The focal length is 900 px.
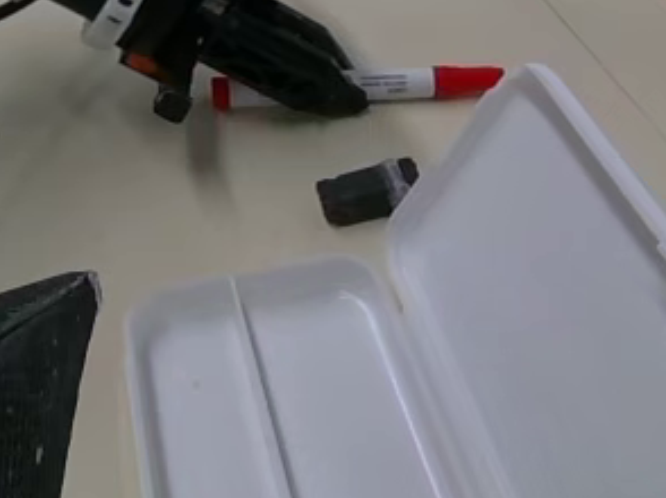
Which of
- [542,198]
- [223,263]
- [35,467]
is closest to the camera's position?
[35,467]

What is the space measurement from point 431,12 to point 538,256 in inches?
9.17

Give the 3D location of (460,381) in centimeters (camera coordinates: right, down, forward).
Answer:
(3.8, 3.9, 26.8)

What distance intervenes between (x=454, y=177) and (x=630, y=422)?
4.09 inches

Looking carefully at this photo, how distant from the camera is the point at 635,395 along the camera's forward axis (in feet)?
0.702

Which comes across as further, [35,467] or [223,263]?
[223,263]

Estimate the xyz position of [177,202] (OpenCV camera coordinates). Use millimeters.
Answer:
(-60, -18, 347)

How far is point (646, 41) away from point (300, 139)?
0.194 meters

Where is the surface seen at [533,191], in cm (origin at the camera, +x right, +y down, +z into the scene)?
(5.8, -1.7, 25.7)

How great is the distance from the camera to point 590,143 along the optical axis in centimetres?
23.7

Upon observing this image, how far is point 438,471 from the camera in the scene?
270mm

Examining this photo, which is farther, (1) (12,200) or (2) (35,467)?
(1) (12,200)

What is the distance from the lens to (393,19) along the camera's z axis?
1.452 feet

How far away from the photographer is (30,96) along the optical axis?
0.389 m

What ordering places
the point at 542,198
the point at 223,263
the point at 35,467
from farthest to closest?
1. the point at 223,263
2. the point at 542,198
3. the point at 35,467

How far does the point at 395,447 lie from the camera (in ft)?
0.903

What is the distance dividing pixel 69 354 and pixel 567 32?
39.8 cm

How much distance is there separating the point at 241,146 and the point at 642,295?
19.8 cm

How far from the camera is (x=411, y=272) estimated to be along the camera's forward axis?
29.8cm

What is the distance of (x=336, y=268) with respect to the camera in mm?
319

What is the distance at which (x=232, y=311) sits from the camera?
0.310m

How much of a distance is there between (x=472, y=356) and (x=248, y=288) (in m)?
0.087
